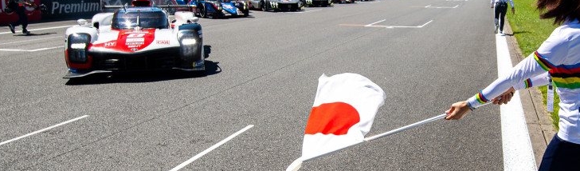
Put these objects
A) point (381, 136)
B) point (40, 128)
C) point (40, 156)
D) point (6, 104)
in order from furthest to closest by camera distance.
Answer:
1. point (6, 104)
2. point (40, 128)
3. point (40, 156)
4. point (381, 136)

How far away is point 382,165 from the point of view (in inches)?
160

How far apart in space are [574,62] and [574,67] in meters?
0.03

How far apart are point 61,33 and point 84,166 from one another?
11807mm

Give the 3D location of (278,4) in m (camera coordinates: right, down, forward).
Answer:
(-0.61, -4.24, 27.57)

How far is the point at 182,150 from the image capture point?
4.37 metres

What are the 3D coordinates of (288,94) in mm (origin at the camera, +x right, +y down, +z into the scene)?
(-27, 115, 6559)

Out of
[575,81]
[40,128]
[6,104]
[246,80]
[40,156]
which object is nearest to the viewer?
[575,81]

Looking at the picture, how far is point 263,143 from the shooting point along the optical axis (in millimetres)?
4572

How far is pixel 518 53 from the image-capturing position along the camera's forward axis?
410 inches

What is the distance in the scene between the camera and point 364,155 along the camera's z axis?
431cm

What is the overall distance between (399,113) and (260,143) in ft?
5.94

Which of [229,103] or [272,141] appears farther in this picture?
[229,103]

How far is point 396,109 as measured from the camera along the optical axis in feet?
19.1

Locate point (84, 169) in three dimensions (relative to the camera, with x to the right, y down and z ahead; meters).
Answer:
(-1.54, 0.63, 3.93)

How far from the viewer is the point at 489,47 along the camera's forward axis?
38.2 ft

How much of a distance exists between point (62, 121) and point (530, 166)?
434cm

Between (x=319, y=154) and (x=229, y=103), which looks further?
(x=229, y=103)

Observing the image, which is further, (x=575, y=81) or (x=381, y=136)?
(x=381, y=136)

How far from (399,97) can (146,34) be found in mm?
4057

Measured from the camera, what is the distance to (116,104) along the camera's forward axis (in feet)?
19.9

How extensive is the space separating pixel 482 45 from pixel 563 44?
10275mm

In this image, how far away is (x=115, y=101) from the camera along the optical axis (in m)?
6.18
